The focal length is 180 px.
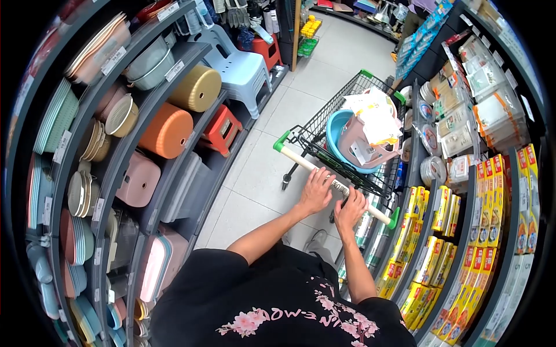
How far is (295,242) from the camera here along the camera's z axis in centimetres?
134.4

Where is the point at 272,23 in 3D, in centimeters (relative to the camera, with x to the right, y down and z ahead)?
(-7.5, -123.6, 104.9)

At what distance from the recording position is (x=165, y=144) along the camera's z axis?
27.61 inches

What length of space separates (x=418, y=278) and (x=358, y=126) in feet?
2.33

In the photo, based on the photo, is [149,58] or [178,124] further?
[178,124]

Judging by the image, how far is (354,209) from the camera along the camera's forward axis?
0.54m

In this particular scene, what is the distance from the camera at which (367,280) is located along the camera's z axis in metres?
0.39

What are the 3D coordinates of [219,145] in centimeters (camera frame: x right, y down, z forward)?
(-45.6, -22.8, 124.4)

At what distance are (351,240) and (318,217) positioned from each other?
0.91 metres

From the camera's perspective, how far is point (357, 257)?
1.516 ft

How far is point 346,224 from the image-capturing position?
1.747 feet

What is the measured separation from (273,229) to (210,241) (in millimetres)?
1181

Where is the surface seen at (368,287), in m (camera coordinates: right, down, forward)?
(0.235, 0.300, 0.374)

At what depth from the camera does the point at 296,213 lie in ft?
1.67

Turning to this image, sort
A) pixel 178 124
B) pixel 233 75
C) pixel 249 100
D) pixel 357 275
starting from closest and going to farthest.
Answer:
pixel 357 275 < pixel 178 124 < pixel 233 75 < pixel 249 100

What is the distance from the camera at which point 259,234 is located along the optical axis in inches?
17.22

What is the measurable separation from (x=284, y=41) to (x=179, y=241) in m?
1.94

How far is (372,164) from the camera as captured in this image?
784 millimetres

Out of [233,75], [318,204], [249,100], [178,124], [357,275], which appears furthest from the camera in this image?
[249,100]

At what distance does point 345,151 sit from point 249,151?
3.118 feet

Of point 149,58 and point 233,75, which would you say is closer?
point 149,58

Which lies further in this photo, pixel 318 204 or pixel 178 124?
pixel 178 124

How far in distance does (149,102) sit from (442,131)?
1.47 m
